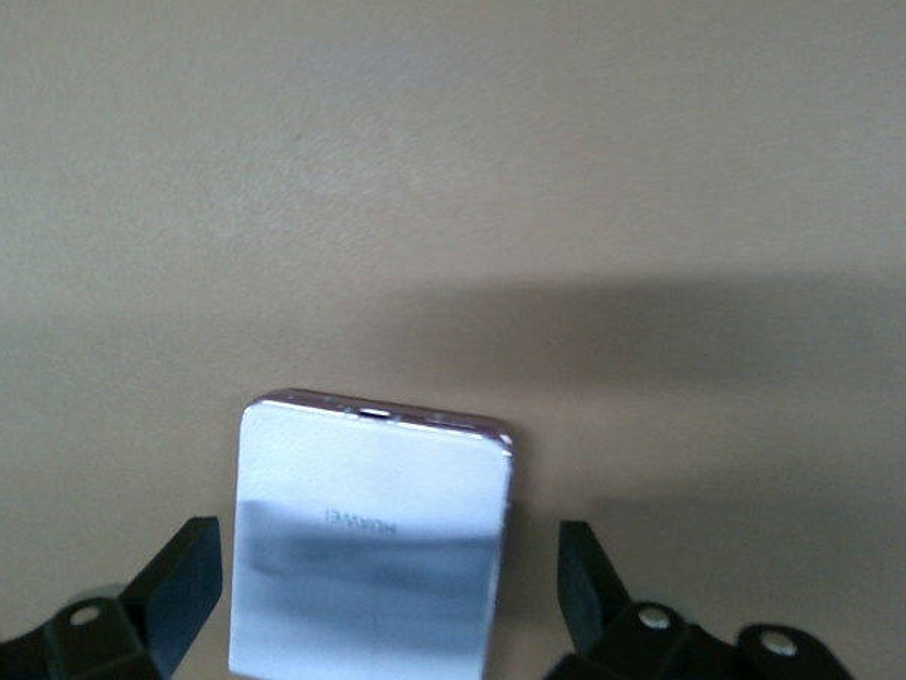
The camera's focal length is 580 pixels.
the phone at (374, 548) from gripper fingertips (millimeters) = 13
